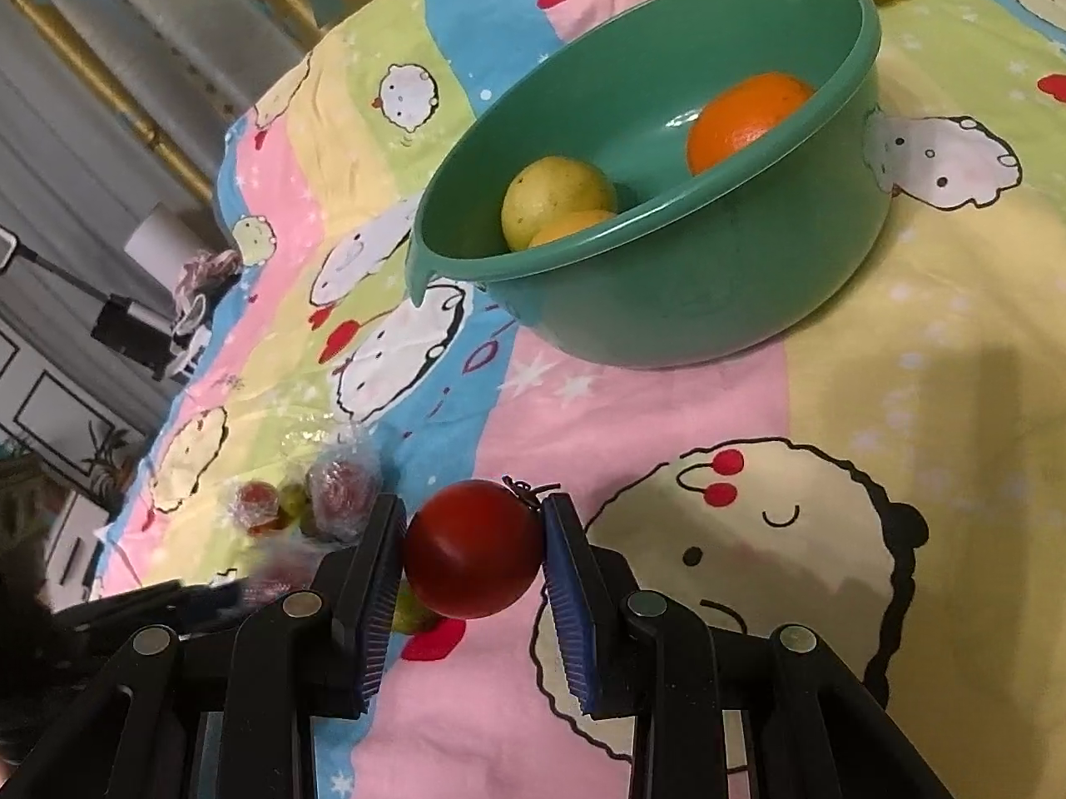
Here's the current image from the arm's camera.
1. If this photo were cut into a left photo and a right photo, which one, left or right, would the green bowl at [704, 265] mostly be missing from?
left
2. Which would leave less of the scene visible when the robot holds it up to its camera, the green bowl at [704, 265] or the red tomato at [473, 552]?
the green bowl
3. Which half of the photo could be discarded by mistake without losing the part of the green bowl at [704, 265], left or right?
left
